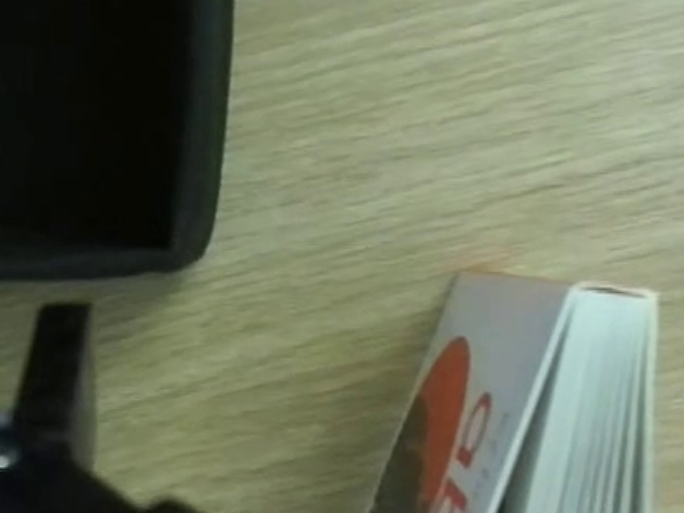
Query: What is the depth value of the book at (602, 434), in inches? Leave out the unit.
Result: 7.0
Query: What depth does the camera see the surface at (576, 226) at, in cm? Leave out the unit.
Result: 28.1
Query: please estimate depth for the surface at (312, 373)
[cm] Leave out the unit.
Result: 27.7
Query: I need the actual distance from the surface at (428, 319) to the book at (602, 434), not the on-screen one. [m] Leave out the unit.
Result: 0.104
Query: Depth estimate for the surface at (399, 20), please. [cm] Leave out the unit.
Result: 27.8
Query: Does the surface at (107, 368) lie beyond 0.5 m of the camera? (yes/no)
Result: No
